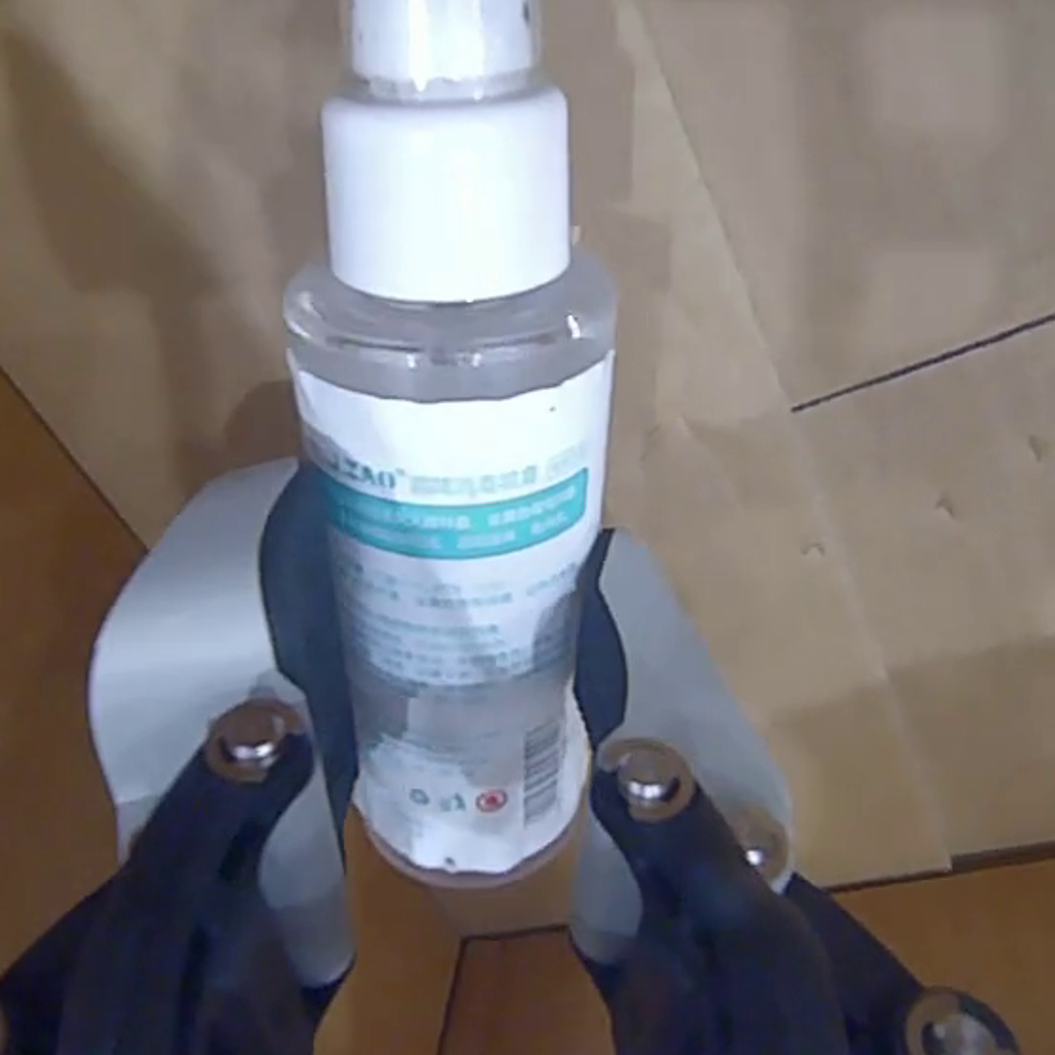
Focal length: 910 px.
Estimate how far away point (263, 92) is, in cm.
12.0
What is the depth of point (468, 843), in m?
0.142
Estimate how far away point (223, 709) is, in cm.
9.9
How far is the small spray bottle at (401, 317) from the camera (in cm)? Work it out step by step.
Physical size ~ 3.9 cm
Opposite edges: (286, 317), (614, 317)
Size in the image = 614 - 286 = 328 px
Distance from the camera = focal length * physical size / size in the image = 910 * 3.9 / 328 = 10.8 cm
